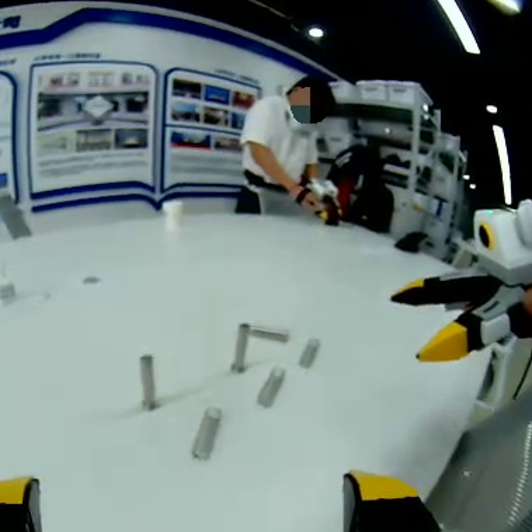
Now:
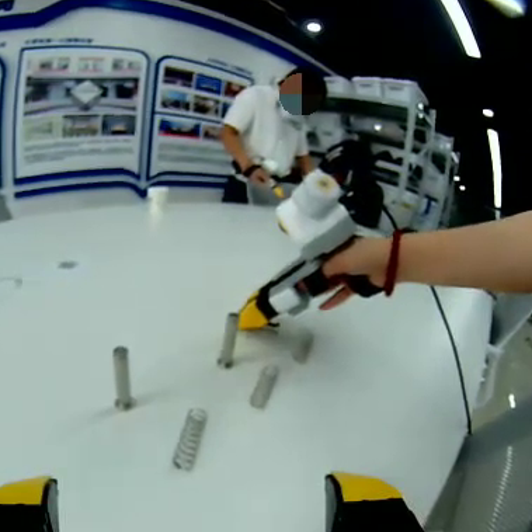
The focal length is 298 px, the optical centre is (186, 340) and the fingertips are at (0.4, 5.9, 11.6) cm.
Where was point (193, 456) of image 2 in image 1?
[210, 450]
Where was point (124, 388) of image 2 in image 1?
[149, 391]
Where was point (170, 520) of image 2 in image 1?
[190, 503]
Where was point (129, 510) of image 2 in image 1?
[155, 495]
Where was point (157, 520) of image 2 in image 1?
[179, 504]
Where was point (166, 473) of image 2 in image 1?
[186, 466]
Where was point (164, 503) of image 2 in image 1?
[185, 489]
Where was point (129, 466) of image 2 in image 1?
[154, 458]
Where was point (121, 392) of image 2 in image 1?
[147, 394]
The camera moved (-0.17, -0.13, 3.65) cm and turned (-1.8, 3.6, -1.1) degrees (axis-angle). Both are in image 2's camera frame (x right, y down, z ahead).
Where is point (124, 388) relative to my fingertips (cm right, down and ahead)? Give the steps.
Same point in image 1: (149, 391)
Lens distortion: small
Corrected for the turn = (149, 391) rotated by (1.8, -3.6, 1.1) degrees = (129, 381)
Parallax in y = 381 - 388 = -7 px, too small to triangulate
Depth by eye ~ 23.0 cm
Right of the camera = (x - centre x) * depth / focal length = (124 - 186) * 23.0 / 298 = -4.8 cm
Down from the camera = (y - centre y) * depth / focal length = (388 - 340) * 23.0 / 298 = 3.7 cm
Offset = (right, down, depth) - fingertips = (-4.8, 3.7, 23.0) - (0.4, 5.9, 11.6) = (-5.2, -2.2, 11.4) cm
If I closed now, would that point be between the fingertips? no
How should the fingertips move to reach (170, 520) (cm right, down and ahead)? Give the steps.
Same point in image 1: (190, 503)
Lens distortion: too large to triangulate
Depth by eye ~ 16.7 cm
Right of the camera ~ -1.0 cm
Down from the camera ~ 11.6 cm
Offset = (right, down, depth) - fingertips = (-1.0, 11.6, 16.7) - (0.4, 5.9, 11.6) = (-1.4, 5.7, 5.1) cm
If I closed now, would that point be between the fingertips? no
